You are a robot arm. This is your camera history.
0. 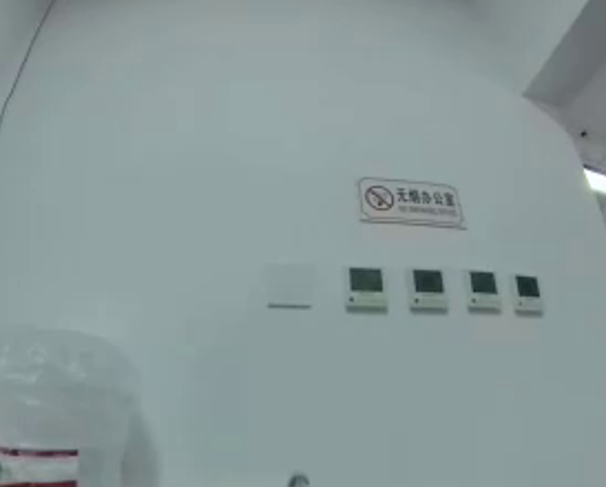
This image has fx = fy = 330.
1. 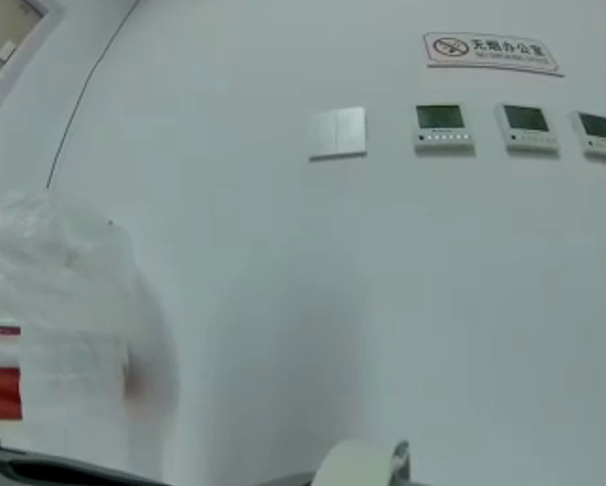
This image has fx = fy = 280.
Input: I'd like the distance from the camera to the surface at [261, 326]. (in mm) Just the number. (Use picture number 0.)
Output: 614
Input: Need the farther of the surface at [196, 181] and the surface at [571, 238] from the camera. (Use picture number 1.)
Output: surface at [196, 181]
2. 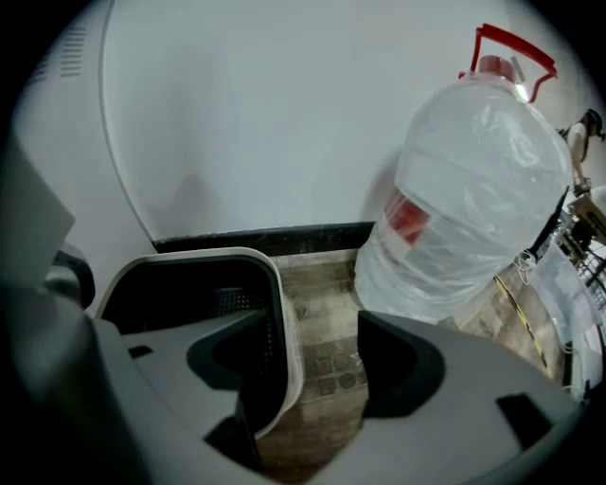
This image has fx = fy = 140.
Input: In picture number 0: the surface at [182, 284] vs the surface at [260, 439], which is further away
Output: surface at [182, 284]
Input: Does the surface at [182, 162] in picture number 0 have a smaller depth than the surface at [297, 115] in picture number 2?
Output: No.
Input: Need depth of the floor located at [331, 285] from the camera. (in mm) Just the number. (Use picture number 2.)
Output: 350
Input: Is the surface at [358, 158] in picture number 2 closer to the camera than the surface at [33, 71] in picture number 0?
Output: Yes.
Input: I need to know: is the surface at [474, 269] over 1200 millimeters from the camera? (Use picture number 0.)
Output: No.
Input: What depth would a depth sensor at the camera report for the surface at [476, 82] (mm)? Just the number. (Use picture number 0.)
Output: 1065
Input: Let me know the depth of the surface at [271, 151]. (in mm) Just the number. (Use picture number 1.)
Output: 470
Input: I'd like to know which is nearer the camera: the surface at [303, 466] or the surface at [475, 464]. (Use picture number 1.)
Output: surface at [475, 464]
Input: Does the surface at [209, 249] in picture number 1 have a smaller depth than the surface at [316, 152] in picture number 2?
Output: No.
